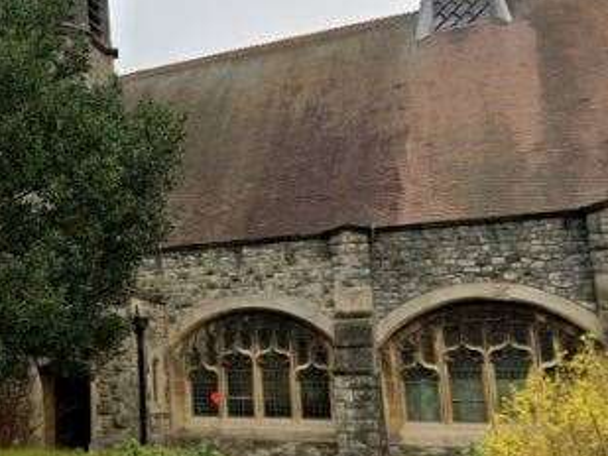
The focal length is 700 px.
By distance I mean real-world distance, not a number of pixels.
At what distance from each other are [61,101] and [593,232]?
743 centimetres

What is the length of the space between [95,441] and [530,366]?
27.7 ft

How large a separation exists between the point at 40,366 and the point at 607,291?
9.53 meters

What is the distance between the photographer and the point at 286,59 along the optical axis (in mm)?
17185

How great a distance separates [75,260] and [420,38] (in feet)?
30.4

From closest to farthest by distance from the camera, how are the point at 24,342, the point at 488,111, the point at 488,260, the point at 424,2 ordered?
1. the point at 24,342
2. the point at 488,260
3. the point at 488,111
4. the point at 424,2

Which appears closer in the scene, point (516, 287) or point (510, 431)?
point (510, 431)

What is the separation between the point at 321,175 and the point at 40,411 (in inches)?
269

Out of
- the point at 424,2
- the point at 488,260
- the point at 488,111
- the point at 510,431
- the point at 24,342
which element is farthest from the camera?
the point at 424,2

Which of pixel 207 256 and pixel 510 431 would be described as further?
pixel 207 256

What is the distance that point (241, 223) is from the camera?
13.5 m

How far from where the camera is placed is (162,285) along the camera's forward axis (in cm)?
1406

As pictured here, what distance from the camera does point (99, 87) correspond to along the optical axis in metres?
10.7

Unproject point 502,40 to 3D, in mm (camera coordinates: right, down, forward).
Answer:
(4209, -4011, 14113)

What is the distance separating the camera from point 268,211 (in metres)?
13.3

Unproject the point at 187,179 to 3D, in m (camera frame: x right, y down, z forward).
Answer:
(-2.32, -1.05, 15.35)

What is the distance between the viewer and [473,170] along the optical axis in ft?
38.6

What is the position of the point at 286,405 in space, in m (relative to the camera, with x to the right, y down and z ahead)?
(-0.23, 3.18, 13.23)

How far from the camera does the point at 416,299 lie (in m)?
11.4

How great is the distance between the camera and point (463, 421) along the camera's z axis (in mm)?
11521

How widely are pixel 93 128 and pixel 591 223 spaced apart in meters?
6.91

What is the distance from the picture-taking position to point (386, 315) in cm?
1160

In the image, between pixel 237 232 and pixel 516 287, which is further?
pixel 237 232
